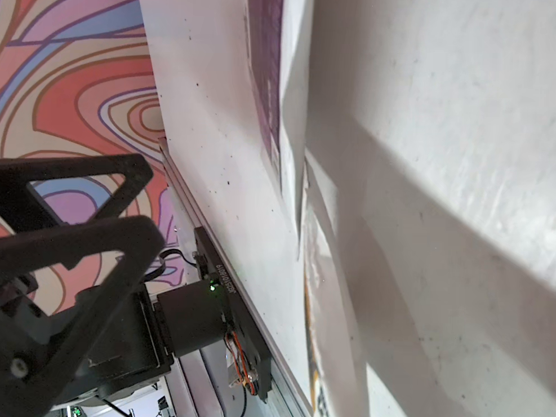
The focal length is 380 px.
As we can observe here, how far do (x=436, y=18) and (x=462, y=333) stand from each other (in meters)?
0.082

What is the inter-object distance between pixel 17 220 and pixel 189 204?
0.287m

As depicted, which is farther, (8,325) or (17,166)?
(17,166)

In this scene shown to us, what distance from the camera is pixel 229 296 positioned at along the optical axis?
0.391m

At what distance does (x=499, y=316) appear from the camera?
3.55 inches

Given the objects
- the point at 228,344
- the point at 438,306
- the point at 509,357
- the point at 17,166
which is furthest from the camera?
the point at 228,344

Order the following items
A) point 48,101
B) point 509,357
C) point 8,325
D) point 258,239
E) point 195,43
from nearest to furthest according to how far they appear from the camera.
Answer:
point 509,357 → point 8,325 → point 258,239 → point 195,43 → point 48,101

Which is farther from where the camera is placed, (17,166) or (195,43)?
(195,43)

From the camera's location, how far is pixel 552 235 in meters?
0.072

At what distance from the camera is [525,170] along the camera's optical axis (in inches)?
2.94

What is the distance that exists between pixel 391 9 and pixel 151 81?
0.547 meters

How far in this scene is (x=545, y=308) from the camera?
0.253ft

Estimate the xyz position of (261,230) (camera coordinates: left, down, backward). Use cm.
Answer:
(0.9, 1.6, -27.6)

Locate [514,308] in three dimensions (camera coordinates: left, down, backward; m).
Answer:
(-0.061, 0.024, -0.085)

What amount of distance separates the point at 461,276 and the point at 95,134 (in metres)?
0.600

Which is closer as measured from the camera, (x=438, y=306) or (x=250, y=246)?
(x=438, y=306)

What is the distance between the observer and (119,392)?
36.4 centimetres

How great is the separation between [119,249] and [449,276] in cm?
13.1

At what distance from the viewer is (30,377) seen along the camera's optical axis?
16.0 cm

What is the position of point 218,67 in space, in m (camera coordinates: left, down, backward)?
(0.036, -0.087, -0.281)

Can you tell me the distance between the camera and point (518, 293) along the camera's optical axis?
8.3cm

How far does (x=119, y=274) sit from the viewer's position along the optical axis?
17.2 cm

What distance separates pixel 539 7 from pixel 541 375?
0.258 ft
